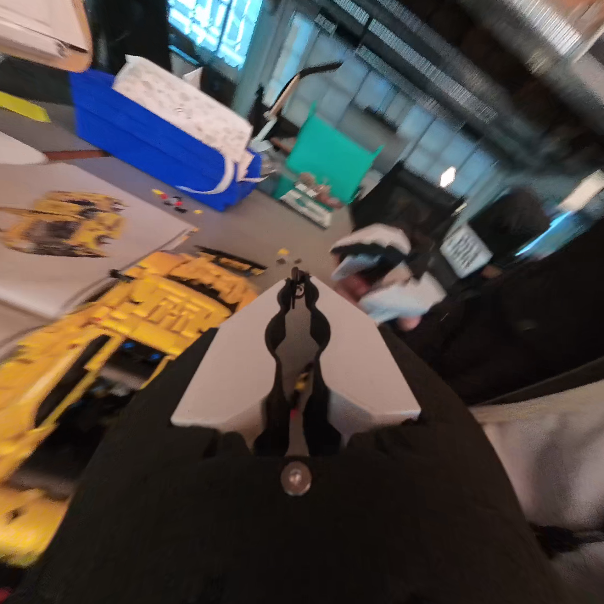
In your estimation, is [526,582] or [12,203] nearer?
[526,582]

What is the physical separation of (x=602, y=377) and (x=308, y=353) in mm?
269

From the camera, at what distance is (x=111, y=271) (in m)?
0.204

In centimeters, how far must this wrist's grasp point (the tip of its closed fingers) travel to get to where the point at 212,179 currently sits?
40.4

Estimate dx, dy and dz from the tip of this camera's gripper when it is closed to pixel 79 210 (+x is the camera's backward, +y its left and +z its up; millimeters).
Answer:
(-150, 265, 95)

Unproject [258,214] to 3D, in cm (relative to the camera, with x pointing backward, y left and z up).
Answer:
(-59.6, 10.3, 20.5)

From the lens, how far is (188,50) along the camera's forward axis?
4.633m

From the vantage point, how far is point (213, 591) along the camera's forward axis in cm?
3.7

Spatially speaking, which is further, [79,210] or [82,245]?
[79,210]

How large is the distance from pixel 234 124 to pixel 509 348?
0.651 m

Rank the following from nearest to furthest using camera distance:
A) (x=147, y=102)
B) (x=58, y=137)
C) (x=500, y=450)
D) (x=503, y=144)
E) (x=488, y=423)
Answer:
(x=500, y=450) < (x=488, y=423) < (x=58, y=137) < (x=147, y=102) < (x=503, y=144)

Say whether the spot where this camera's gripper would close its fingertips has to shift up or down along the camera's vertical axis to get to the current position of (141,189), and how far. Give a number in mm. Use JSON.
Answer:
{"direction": "up", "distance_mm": 171}

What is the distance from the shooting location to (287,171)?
4.078 ft

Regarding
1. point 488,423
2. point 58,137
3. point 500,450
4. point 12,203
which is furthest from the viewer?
point 58,137

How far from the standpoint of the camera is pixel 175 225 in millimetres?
387

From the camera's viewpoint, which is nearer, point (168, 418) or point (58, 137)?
point (168, 418)

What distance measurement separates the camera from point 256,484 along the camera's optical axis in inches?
1.92

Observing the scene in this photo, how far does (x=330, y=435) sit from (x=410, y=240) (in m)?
0.194

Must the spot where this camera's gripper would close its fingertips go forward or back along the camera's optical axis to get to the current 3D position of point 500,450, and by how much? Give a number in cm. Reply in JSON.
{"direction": "forward", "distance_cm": 13.1}

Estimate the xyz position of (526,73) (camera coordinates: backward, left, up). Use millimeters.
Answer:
(-3618, -3204, 3263)

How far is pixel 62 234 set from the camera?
0.257 m

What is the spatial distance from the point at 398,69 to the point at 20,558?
22.002 ft

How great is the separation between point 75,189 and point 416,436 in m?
0.454

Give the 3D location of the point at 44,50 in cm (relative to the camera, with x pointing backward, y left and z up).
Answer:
(-25.7, 26.1, 25.5)

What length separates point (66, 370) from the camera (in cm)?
12.7

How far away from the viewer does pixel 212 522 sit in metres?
0.044

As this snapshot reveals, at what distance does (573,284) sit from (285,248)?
1.389ft
